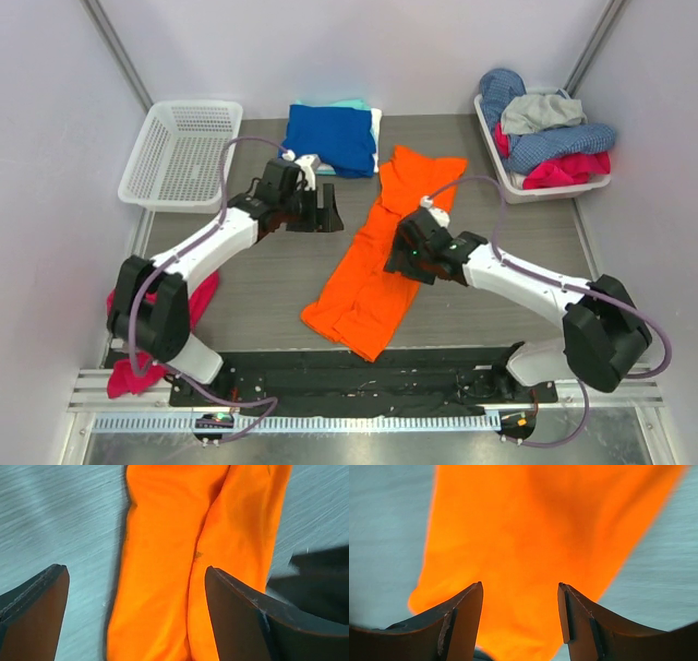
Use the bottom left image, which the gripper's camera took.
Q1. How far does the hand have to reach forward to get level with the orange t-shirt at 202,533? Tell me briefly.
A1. 11.1 centimeters in the pointing direction.

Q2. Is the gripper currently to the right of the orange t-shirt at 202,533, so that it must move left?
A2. no

